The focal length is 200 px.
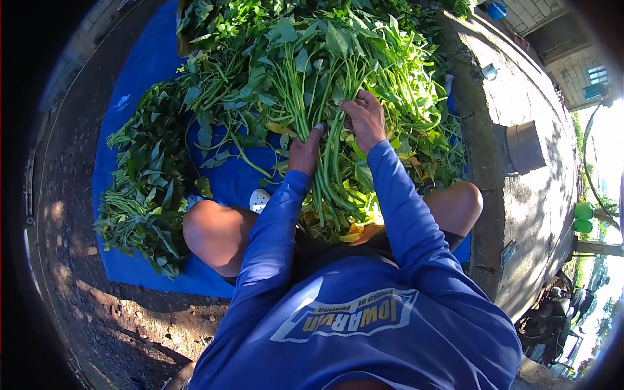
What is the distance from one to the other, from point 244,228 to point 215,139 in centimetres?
56.7

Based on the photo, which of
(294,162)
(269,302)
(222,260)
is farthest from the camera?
(294,162)

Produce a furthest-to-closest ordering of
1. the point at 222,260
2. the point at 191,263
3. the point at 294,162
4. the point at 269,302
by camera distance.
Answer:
the point at 191,263, the point at 294,162, the point at 222,260, the point at 269,302

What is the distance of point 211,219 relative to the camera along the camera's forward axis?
0.338 m

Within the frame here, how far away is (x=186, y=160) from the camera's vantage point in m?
0.667

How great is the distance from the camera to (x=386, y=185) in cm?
37.6

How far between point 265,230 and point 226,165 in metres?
0.520

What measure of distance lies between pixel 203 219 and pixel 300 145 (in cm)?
25.7

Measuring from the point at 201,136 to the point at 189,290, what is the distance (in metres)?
0.702

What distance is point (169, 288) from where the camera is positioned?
67.4cm

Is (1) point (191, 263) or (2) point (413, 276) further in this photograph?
(1) point (191, 263)

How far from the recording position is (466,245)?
2.974 ft

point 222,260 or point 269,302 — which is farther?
point 222,260

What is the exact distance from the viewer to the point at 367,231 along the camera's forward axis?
2.295ft

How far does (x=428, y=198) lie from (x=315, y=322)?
0.466 metres

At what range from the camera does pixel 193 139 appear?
707mm

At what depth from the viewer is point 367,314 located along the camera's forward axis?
0.241 metres

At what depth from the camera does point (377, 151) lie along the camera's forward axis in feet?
1.228

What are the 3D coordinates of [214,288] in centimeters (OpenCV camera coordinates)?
(-51.3, 38.7, 71.3)

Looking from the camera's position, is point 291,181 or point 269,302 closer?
point 269,302

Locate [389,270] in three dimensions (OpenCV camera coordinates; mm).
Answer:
(115, 136, 361)

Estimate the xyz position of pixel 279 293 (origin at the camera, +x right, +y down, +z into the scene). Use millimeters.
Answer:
(-96, 174, 338)

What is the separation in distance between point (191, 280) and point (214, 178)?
1.549 ft
